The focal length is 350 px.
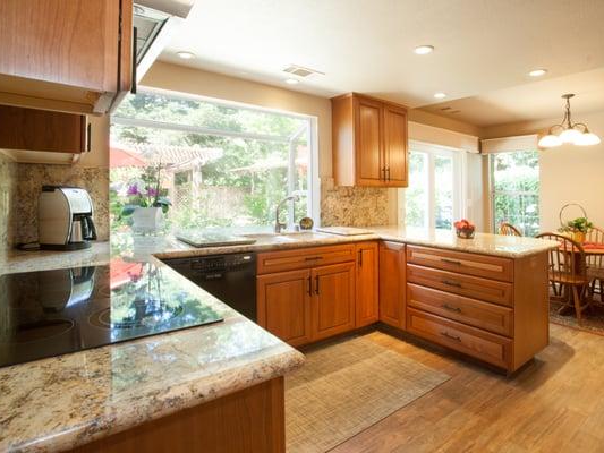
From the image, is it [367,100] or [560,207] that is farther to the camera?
[560,207]

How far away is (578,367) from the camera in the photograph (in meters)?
2.42

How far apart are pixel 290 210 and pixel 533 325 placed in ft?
7.34

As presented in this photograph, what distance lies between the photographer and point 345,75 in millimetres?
2887

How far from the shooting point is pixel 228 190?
123 inches

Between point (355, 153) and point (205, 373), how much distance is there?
297 centimetres

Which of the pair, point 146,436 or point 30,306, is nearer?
point 146,436

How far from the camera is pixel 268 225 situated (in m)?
3.40

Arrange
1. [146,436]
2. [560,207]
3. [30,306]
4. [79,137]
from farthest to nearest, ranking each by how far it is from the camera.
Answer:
[560,207]
[79,137]
[30,306]
[146,436]

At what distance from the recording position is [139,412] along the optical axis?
54cm

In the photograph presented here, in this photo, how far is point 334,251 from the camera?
2.84 m

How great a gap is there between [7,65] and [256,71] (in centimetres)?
252

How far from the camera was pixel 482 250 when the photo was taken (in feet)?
7.52

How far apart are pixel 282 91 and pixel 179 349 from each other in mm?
2945

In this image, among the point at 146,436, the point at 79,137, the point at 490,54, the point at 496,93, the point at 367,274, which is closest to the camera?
the point at 146,436

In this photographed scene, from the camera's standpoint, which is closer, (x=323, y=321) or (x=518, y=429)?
(x=518, y=429)

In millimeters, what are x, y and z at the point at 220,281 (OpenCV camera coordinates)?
(-524, 354, 2283)

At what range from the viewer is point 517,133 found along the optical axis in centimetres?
508

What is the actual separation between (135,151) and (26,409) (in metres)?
2.49

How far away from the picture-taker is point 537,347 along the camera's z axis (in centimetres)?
245

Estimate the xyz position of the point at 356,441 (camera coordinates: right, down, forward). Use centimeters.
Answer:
(27, 108, 175)

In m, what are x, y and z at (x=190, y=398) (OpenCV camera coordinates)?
(-0.18, 0.28, 0.58)

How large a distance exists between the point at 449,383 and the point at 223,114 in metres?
2.71
